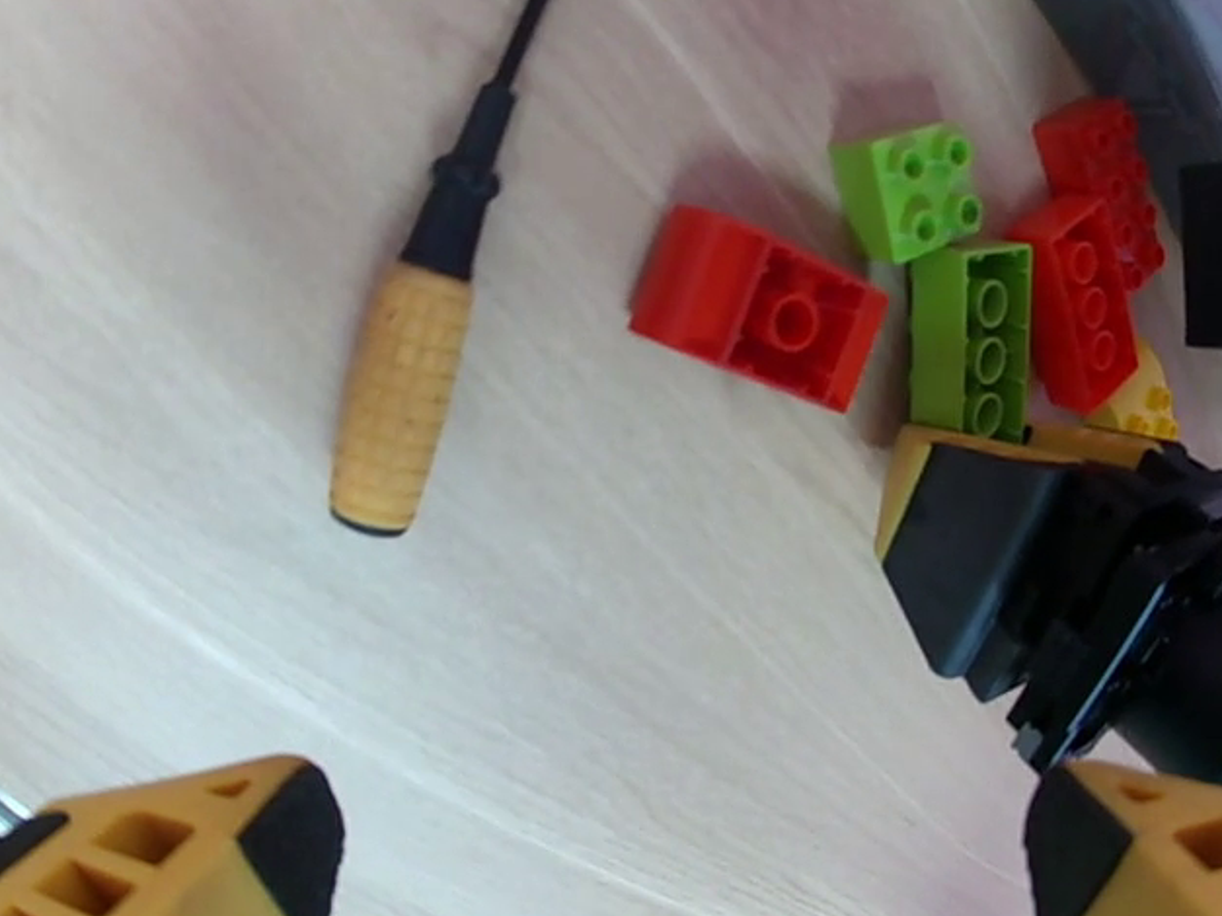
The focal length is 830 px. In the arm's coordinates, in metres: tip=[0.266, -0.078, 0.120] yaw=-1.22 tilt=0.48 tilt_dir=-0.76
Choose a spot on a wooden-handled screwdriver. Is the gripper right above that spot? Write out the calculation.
Wooden-handled screwdriver: pixel (418, 314)
Going straight down, the gripper lands at: (474, 503)
Gap right in the image ≈ -0.012 m
Gap up in the image ≈ 0.048 m
Image right, in the arm's axes = (cos(yaw), sin(yaw)) = (cos(-1.22), sin(-1.22)) = (0.344, -0.939)
Image up, in the arm's axes = (-sin(yaw), cos(yaw)) = (0.939, 0.344)
Move = gap right × image right + gap up × image up = -0.012 × (0.344, -0.939) + 0.048 × (0.939, 0.344) = (0.041, 0.028) m
Goal = tip + move = (0.266, -0.078) + (0.041, 0.028) = (0.307, -0.050) m
Length of the move = √(0.041² + 0.028²) = 0.050 m
Lined up (within 0.02 m)? 0.050 ≥ 0.02, so no
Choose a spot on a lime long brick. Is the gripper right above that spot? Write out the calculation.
Lime long brick: pixel (971, 291)
Going straight down, the gripper lands at: (474, 503)
Gap right in the image ≈ 0.131 m
Gap up in the image ≈ 0.047 m
Image right, in the arm's axes = (cos(yaw), sin(yaw)) = (cos(-1.22), sin(-1.22)) = (0.344, -0.939)
Image up, in the arm's axes = (-sin(yaw), cos(yaw)) = (0.939, 0.344)
Move = gap right × image right + gap up × image up = 0.131 × (0.344, -0.939) + 0.047 × (0.939, 0.344) = (0.089, -0.107) m
Goal = tip + move = (0.266, -0.078) + (0.089, -0.107) = (0.355, -0.185) m
Length of the move = √(0.089² + (-0.107)²) = 0.139 m
Lined up (within 0.02 m)? 0.139 ≥ 0.02, so no
